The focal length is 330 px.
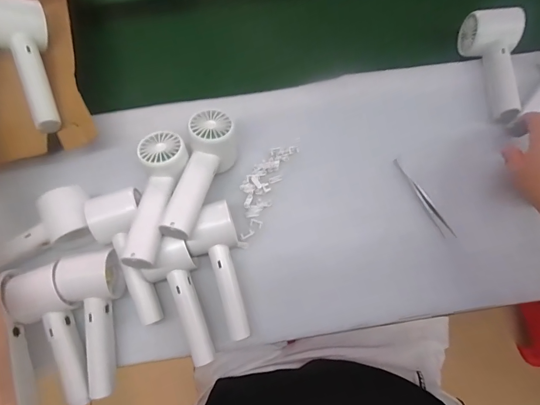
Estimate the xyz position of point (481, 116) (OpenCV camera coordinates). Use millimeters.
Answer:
(283, -113, 460)

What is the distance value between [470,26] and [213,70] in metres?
0.400

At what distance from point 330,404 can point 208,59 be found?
25.21 inches

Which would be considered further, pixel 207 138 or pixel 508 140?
pixel 508 140

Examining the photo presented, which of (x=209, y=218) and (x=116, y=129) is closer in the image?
(x=209, y=218)

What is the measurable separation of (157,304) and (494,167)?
18.03 inches

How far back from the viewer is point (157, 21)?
1.851 feet

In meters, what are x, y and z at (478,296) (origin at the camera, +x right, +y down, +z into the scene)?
(0.265, 0.121, 0.421)

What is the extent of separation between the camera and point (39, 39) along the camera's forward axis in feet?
1.298

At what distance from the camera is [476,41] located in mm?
467

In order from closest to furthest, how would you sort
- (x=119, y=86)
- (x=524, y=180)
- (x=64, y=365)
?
(x=64, y=365) < (x=524, y=180) < (x=119, y=86)

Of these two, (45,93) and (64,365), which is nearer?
(64,365)

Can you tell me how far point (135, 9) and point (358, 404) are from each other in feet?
2.448

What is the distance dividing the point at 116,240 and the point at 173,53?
1.208ft

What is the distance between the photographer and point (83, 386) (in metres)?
0.338

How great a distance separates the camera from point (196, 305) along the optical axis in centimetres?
37.0

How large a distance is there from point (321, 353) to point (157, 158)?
41.2cm

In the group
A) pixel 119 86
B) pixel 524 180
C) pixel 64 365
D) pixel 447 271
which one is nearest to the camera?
pixel 64 365

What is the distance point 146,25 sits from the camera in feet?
1.836

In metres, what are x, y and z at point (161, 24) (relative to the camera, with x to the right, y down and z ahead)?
(-0.186, -0.298, 0.566)

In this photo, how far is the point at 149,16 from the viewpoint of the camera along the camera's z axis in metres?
0.559

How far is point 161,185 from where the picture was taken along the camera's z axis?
1.225 feet

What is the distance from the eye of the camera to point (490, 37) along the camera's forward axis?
17.98 inches
